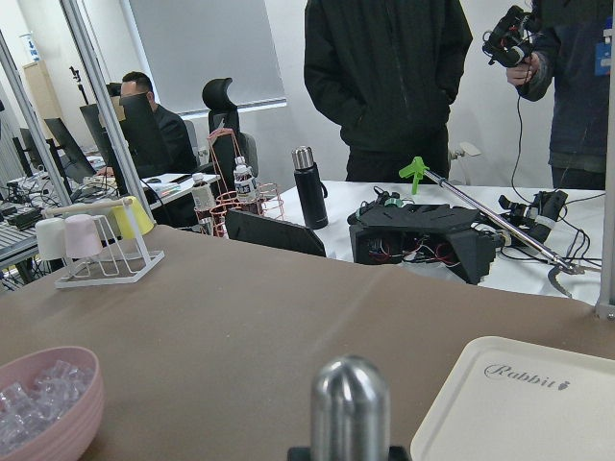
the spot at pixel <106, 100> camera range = 119.1 cm
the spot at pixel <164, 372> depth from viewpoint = 66.6 cm
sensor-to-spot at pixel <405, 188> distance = 148.5 cm
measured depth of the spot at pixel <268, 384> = 59.1 cm
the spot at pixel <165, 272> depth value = 100.5 cm
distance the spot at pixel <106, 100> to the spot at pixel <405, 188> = 94.0 cm
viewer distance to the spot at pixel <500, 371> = 52.5 cm
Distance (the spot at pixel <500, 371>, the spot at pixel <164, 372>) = 46.6 cm
